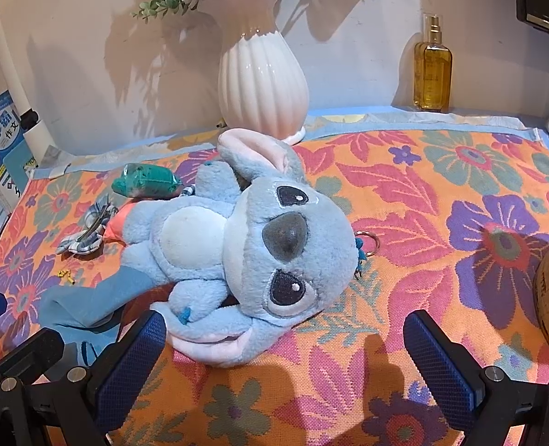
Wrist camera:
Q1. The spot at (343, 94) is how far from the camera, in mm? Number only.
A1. 349

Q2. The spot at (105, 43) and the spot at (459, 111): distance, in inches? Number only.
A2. 20.4

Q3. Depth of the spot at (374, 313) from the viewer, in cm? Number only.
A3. 13.9

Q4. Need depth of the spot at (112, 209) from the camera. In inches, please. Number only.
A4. 9.5

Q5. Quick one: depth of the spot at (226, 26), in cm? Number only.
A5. 21.6

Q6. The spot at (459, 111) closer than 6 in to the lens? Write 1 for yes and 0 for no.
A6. 0

